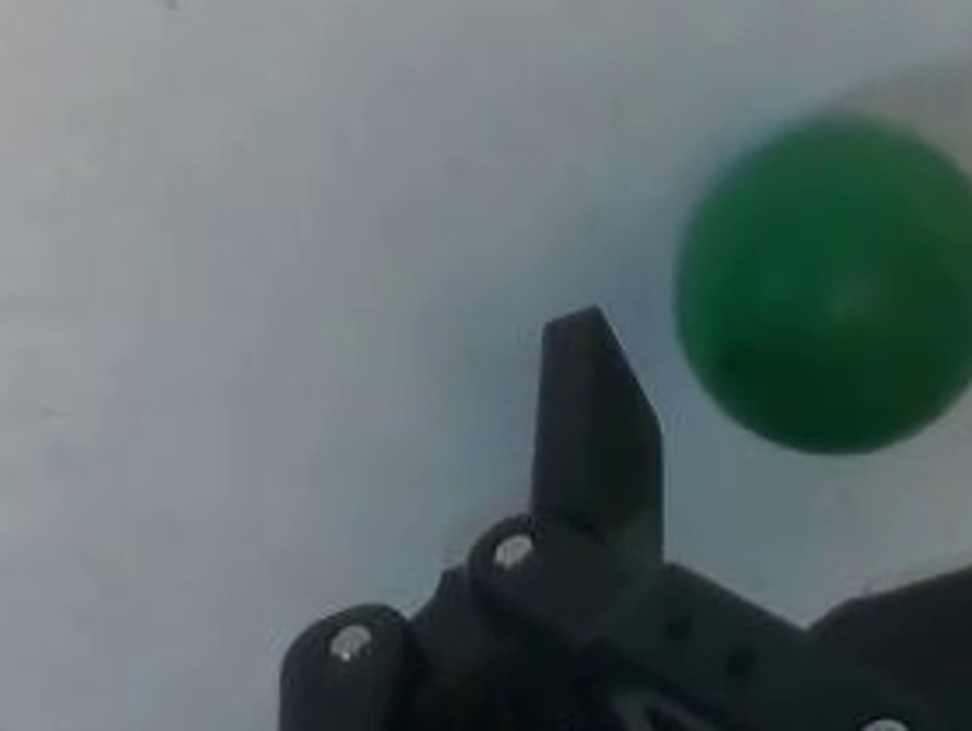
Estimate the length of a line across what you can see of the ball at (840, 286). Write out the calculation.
Actual size ≈ 4.4 cm
Edges: (840, 117), (840, 452)
Apparent size = 452 − 117 = 335 px
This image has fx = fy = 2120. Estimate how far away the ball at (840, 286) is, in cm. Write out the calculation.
Distance from the camera = focal length × actual size / apparent size = 2120 × 4.4 / 335 = 27.8 cm
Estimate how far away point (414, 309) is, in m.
0.314
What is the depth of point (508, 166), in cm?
29.8
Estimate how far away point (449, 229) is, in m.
0.305
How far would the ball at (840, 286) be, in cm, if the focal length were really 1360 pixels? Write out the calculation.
Distance from the camera = focal length × actual size / apparent size = 1360 × 4.4 / 335 = 17.9 cm
